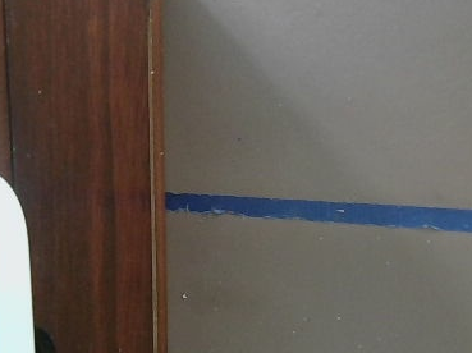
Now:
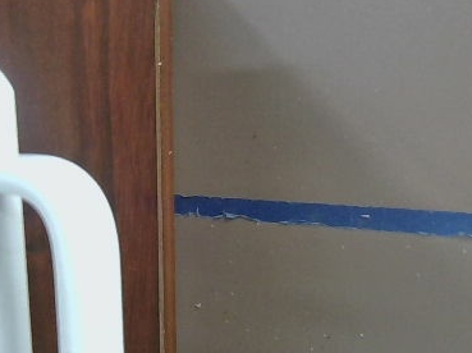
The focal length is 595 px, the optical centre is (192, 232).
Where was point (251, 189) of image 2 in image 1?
[237, 188]
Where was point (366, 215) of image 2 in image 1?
[341, 210]
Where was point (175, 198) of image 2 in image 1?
[166, 196]
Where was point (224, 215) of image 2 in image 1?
[212, 211]
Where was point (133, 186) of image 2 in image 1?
[130, 185]
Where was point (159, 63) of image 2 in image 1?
[151, 72]
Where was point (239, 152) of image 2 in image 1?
[226, 154]
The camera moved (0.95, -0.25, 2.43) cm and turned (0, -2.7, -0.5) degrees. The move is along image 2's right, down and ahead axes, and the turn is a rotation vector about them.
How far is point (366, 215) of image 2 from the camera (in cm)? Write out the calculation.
Same point in image 1: (341, 210)
Lens distortion: small
Corrected for the turn = (341, 210) rotated by (0, 2.7, 0.5) degrees = (371, 211)
Shift in x = 371 - 366 = 5 px, too small to triangulate
Depth ~ 24.5 cm
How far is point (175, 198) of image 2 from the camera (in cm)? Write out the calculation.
Same point in image 1: (166, 196)
Lens distortion: small
Corrected for the turn = (166, 196) rotated by (0, 2.7, 0.5) degrees = (194, 196)
Shift in x = 194 - 175 = 19 px
Pixels from centre = 194 - 192 = 2 px
Depth = (focal length * move right - pixels from centre * move ahead) / shift = (595 * 0.95 - 2 * 2.43) / 19 = (565.25 - 4.86) / 19 = 560.39 / 19 = 29.5 cm
